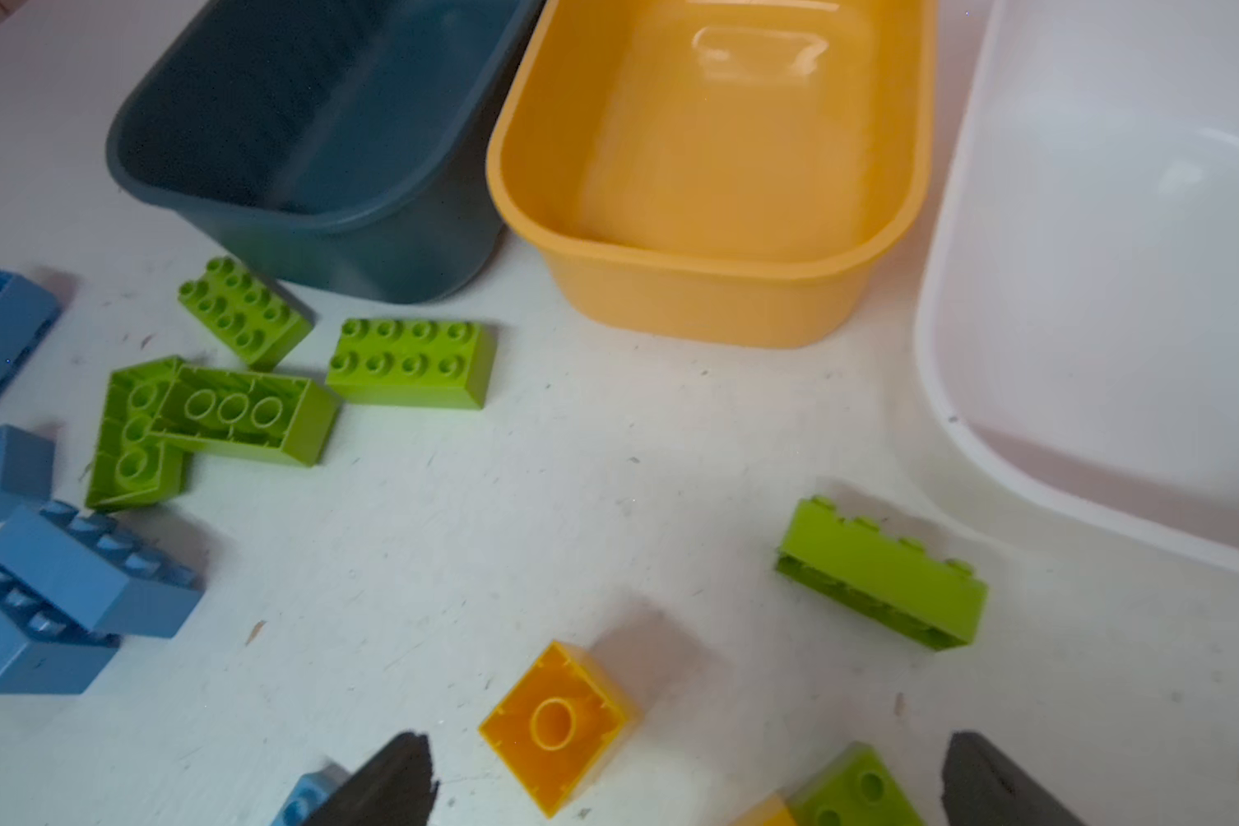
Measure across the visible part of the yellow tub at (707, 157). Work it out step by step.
True size ≈ 16.2 cm
Opposite edges: (489, 152), (930, 152)
Size in the image = 930 − 489 = 441 px
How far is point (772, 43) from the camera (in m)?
0.32
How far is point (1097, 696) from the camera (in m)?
0.19
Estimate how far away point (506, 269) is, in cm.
27.5
